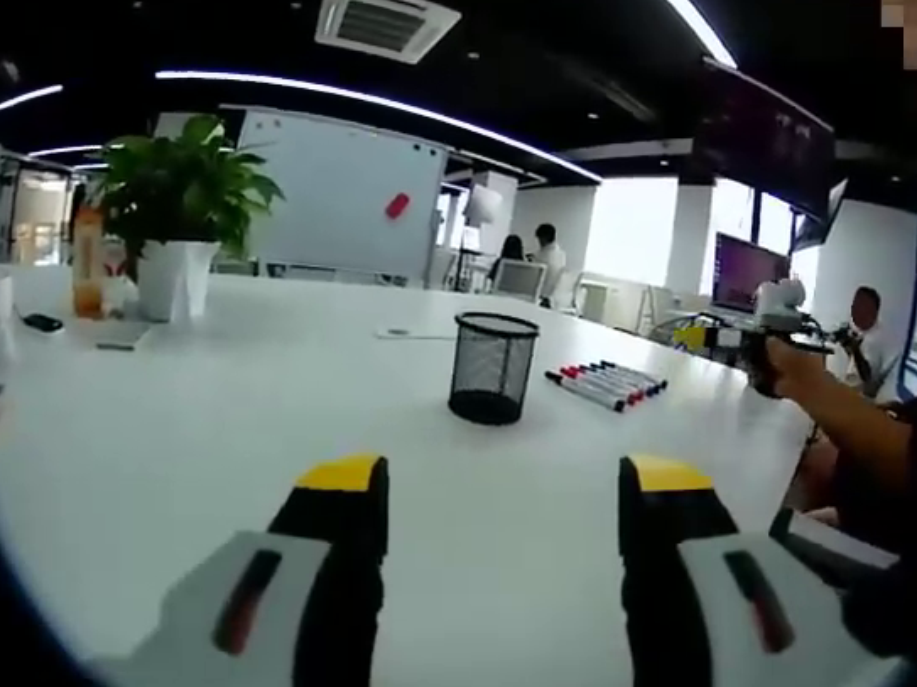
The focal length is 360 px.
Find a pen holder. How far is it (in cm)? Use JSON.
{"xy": [490, 368], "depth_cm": 33.8}
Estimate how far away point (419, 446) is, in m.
0.286
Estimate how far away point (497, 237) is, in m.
5.977
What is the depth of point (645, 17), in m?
1.801
